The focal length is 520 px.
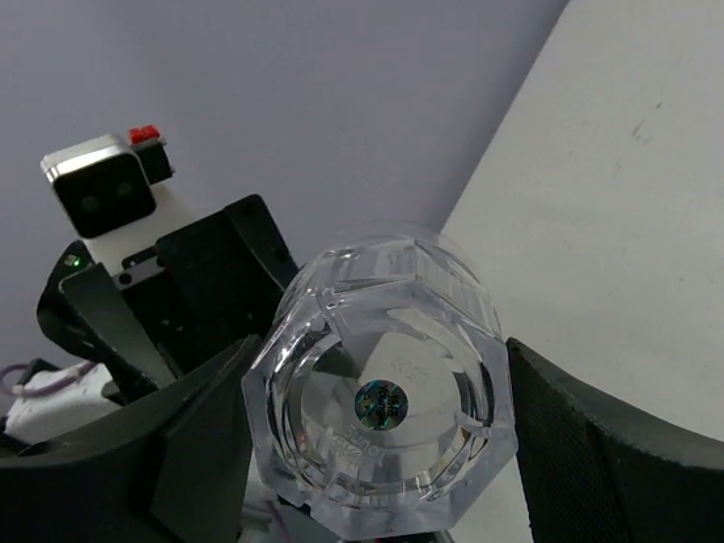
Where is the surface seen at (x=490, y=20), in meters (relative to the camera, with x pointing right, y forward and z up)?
(0.205, 0.806, 0.401)

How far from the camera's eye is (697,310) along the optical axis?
1.277 ft

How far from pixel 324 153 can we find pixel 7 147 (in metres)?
0.417

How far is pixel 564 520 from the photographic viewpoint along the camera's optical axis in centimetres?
8.7

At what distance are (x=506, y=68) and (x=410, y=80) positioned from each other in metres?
0.170

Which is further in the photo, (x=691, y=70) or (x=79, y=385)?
(x=691, y=70)

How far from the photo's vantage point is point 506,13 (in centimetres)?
81.0

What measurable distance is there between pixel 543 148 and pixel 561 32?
0.776 ft

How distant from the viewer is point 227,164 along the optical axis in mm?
760

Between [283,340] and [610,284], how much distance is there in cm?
43.8

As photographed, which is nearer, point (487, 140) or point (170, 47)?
point (170, 47)

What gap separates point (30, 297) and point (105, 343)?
61.1 centimetres

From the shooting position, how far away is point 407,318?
0.380 feet

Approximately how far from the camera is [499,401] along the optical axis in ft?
0.400

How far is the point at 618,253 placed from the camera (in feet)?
1.591

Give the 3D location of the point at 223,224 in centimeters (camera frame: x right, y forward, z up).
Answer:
(-7.5, 28.3, 2.6)

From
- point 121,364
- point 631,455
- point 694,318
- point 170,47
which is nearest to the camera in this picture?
point 631,455

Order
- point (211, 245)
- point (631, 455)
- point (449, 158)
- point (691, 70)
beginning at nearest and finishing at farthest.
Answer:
point (631, 455) < point (211, 245) < point (691, 70) < point (449, 158)

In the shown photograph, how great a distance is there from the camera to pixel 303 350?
119 mm

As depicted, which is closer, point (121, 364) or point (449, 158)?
point (121, 364)

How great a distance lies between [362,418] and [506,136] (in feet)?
2.416

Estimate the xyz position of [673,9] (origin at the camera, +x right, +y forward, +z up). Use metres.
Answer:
(0.357, 0.566, 0.301)

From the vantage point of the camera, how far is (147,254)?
27.3 centimetres
